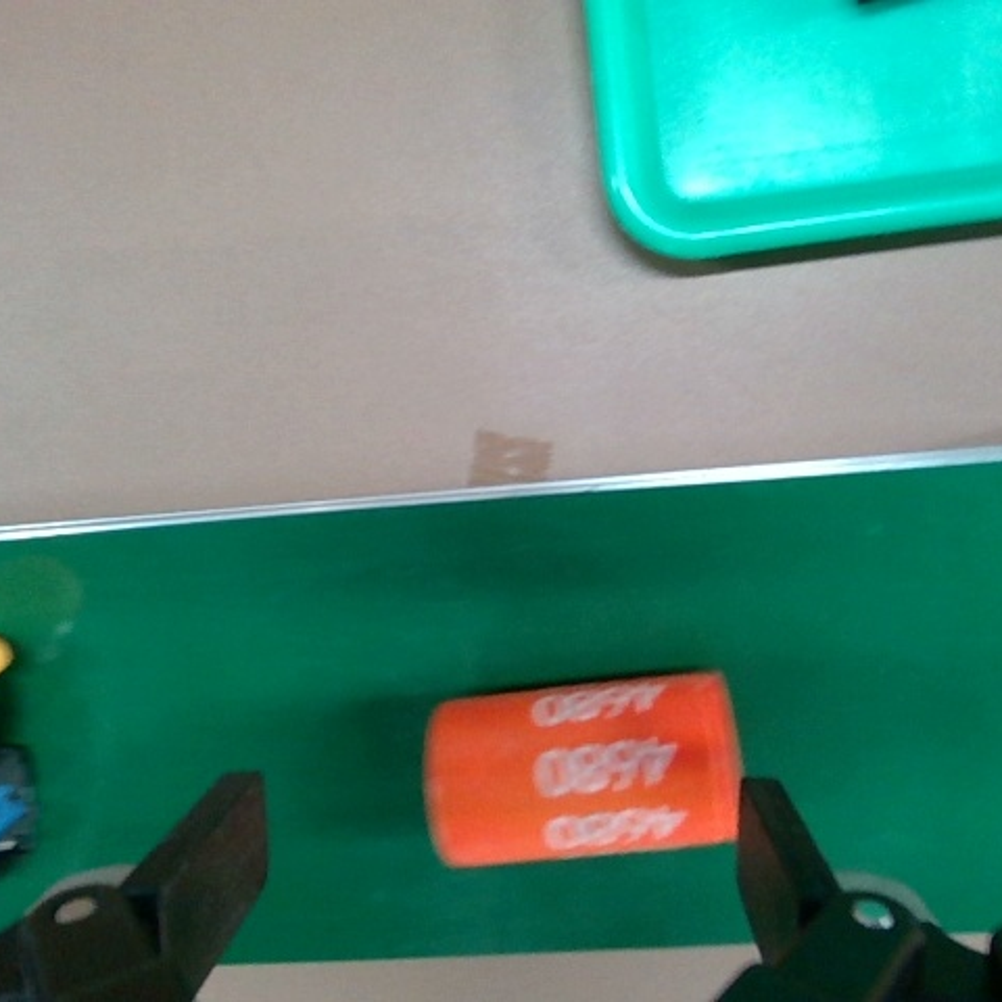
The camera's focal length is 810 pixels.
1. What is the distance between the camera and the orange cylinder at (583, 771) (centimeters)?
Somewhere near 20.2 centimeters.
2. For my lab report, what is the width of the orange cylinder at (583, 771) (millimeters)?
I'd estimate 43 millimeters.
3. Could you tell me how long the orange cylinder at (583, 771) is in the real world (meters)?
About 0.080 meters, I think.
